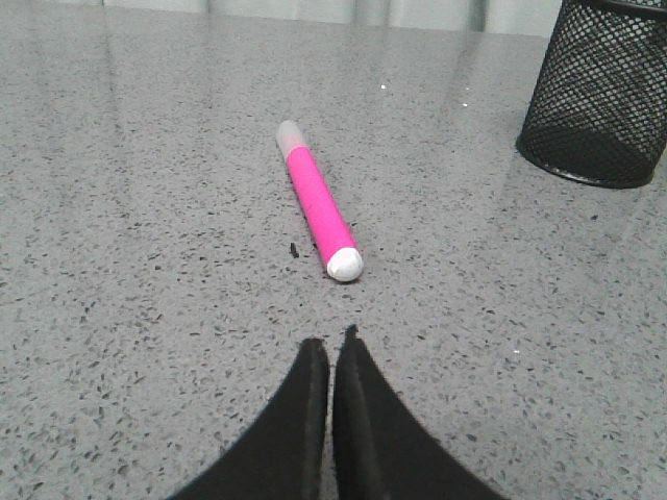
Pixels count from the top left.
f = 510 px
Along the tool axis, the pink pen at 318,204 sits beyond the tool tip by 128 mm.
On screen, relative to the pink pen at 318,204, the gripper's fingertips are lower.
